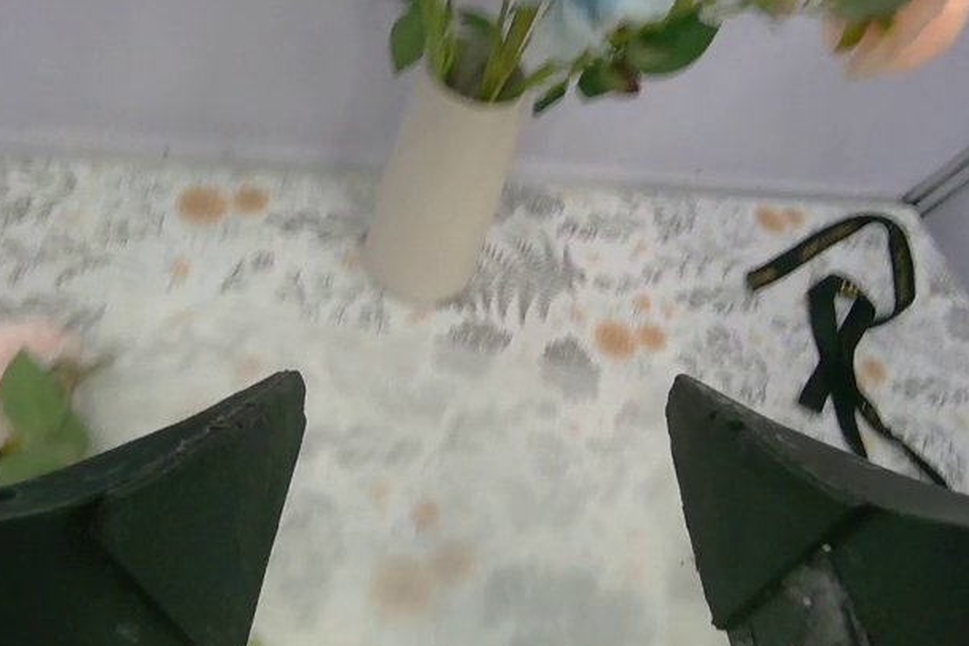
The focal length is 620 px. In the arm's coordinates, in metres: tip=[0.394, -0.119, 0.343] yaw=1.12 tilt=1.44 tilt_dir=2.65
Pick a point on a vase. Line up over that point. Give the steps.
Vase: pixel (443, 182)
Going straight down, the gripper lands at: (355, 587)
Error right in the picture ≈ 0.017 m
Error up in the picture ≈ 0.231 m
Picture right, in the arm's axes = (cos(yaw), sin(yaw)) = (cos(1.12), sin(1.12)) = (0.436, 0.900)
Picture up, in the arm's axes = (-sin(yaw), cos(yaw)) = (-0.900, 0.436)
Move = error right × picture right + error up × picture up = 0.017 × (0.436, 0.900) + 0.231 × (-0.900, 0.436) = (-0.200, 0.116) m
New position = tip + move = (0.394, -0.119) + (-0.200, 0.116) = (0.194, -0.003) m
Length of the move = √((-0.200)² + 0.116²) = 0.231 m
Lined up before the move (within 0.02 m)? 0.231 ≥ 0.02, so no
